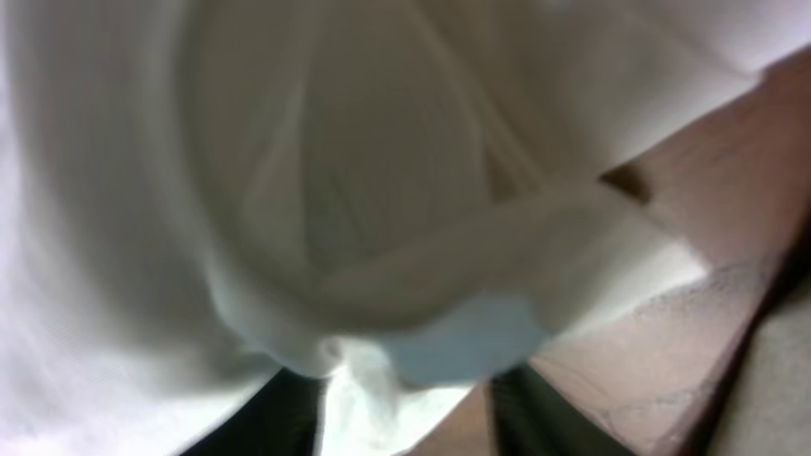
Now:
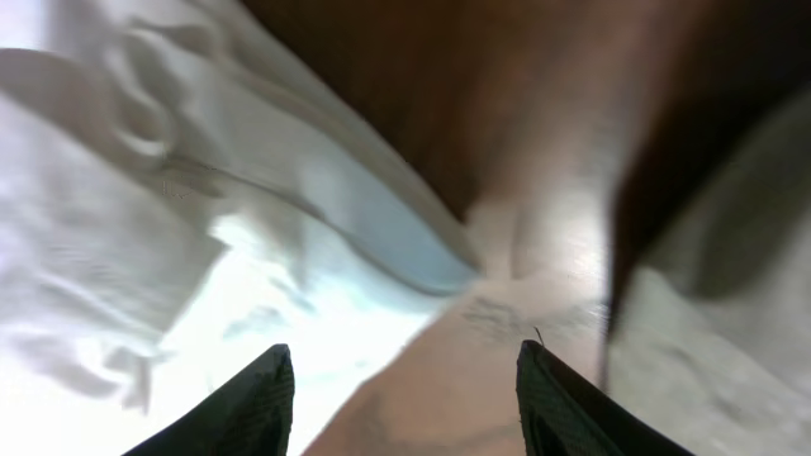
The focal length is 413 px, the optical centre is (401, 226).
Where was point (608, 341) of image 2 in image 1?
[767, 315]
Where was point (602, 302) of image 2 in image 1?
[783, 258]
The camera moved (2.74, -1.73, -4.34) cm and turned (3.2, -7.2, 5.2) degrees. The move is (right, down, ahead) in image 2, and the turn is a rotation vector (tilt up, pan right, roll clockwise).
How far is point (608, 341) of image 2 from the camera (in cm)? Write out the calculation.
In image 1: (767, 315)
Lens distortion: small
Without the rotation = (767, 315) rotated by (-3.2, 7.2, -5.2) degrees = (887, 312)
Shift in x = 887 - 608 = 279 px
Pixels from centre = 887 - 401 = 486 px
Depth = (focal length × move right - pixels from centre × move ahead) / shift = (413 × 2.74 - 486 × (-4.34)) / 279 = (1131.62 - (-2109.24)) / 279 = 3240.86 / 279 = 11.6 cm
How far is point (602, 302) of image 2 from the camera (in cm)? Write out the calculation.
In image 1: (783, 258)
Lens distortion: small
Without the rotation = (783, 258) rotated by (-3.2, 7.2, -5.2) degrees = (897, 245)
Shift in x = 897 - 602 = 295 px
Pixels from centre = 897 - 401 = 496 px
Depth = (focal length × move right - pixels from centre × move ahead) / shift = (413 × 2.74 - 496 × (-4.34)) / 295 = (1131.62 - (-2152.64)) / 295 = 3284.26 / 295 = 11.1 cm
